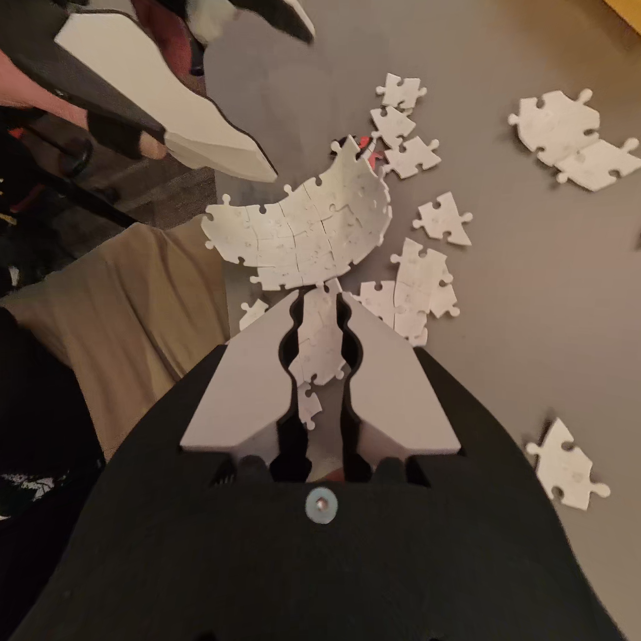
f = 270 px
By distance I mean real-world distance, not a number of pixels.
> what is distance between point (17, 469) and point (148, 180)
152.3 centimeters
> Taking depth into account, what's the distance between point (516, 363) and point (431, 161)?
14.7 centimeters
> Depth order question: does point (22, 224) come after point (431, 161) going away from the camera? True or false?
true
